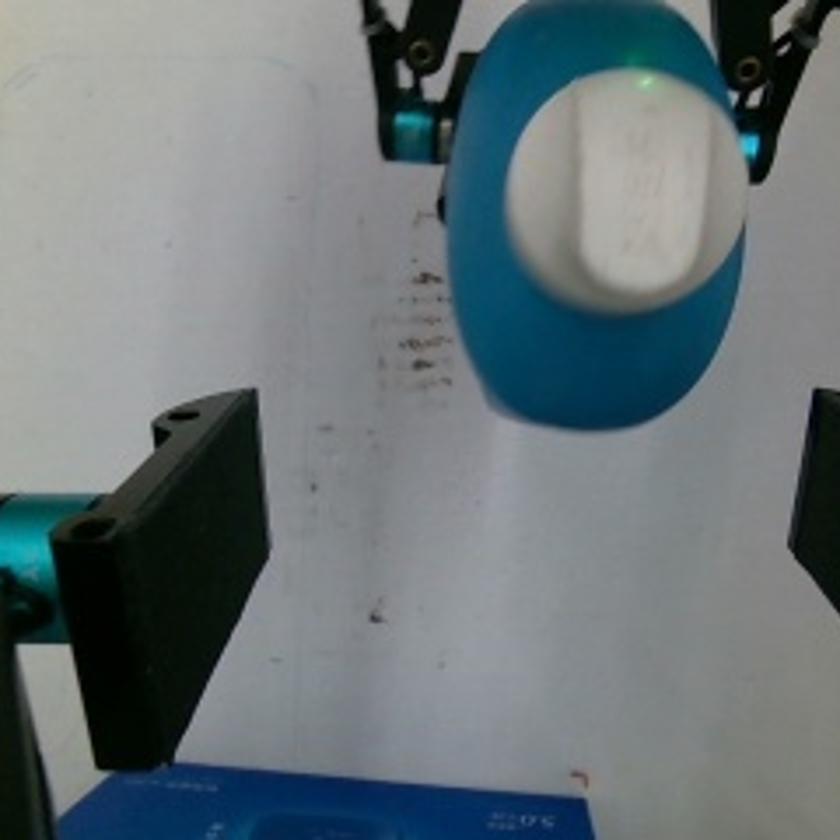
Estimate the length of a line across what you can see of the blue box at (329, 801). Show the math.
True size ≈ 24.6 cm
Edges: (85, 801), (582, 801)
Size in the image = 582 - 85 = 497 px
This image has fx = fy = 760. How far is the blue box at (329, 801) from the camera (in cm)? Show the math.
Distance = focal length × true size / size in the image = 760 × 24.6 / 497 = 37.6 cm
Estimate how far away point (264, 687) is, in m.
0.40
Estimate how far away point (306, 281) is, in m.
0.41
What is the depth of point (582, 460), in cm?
39.9
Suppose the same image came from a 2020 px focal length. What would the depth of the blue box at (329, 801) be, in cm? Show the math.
Distance = focal length × true size / size in the image = 2020 × 24.6 / 497 = 100.0 cm
